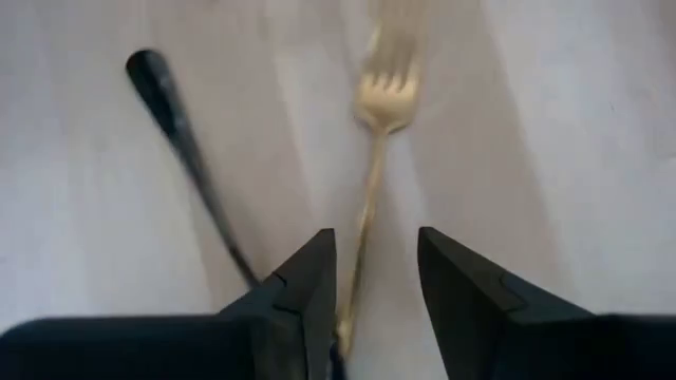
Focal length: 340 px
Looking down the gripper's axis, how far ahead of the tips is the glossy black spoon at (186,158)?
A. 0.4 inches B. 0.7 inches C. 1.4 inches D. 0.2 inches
C.

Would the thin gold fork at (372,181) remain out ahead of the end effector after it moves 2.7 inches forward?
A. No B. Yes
A.

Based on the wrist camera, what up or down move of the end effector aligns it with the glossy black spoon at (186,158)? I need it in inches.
Up by 0.8 inches

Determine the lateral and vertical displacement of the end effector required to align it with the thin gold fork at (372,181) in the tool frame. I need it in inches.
Right by 0.1 inches, then up by 0.5 inches

